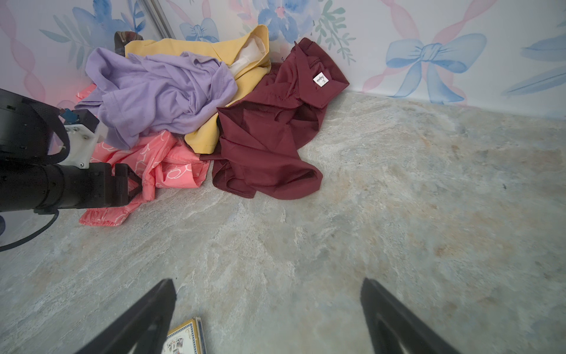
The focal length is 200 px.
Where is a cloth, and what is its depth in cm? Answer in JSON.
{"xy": [272, 122], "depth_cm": 36.8}
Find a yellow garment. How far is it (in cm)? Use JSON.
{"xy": [201, 140], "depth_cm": 37.1}
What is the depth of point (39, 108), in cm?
21.5
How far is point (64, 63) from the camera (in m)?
0.449
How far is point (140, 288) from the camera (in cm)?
30.0
